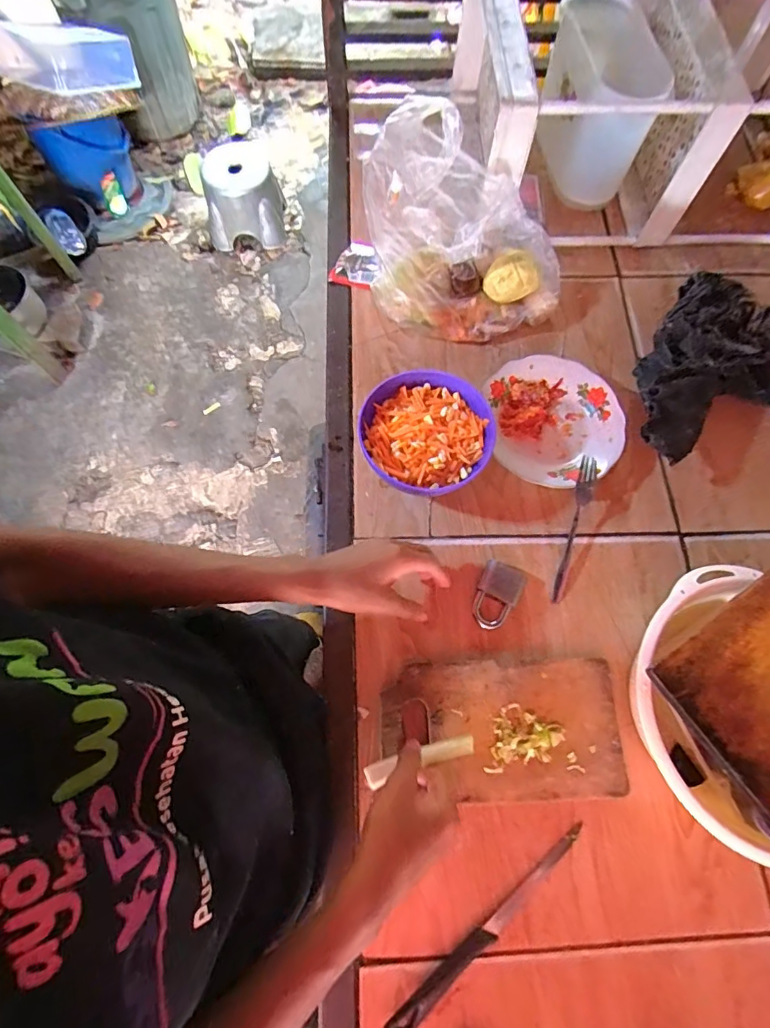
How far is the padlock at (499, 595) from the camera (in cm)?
55.1
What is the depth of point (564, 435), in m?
0.607
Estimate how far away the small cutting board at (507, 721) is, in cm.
50.6
